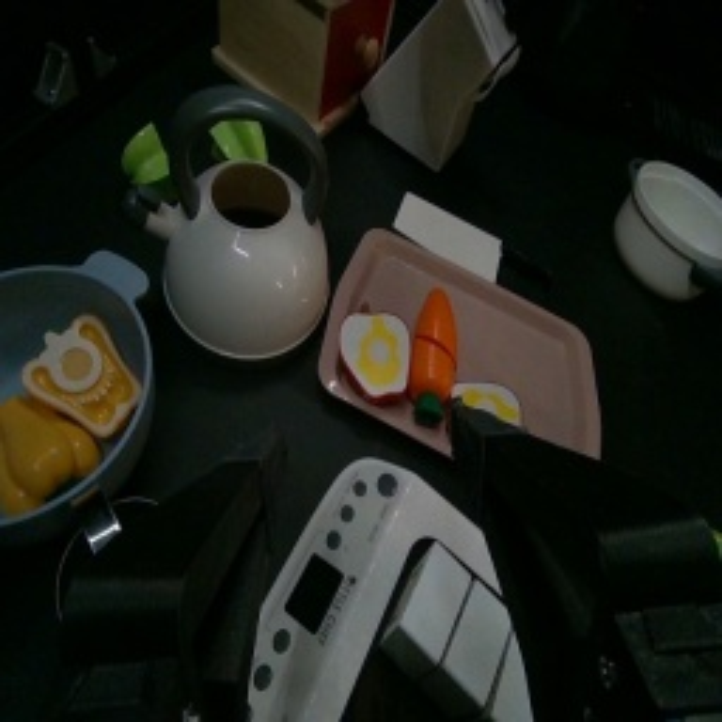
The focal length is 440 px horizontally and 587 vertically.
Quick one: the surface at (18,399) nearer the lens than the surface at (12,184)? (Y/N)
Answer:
Y.
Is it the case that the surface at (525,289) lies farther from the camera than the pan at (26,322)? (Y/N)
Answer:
Y.
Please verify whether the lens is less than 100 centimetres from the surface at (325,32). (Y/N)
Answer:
Y.
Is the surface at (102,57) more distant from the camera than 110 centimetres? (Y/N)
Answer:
N.
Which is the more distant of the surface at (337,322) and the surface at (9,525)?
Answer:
surface at (337,322)
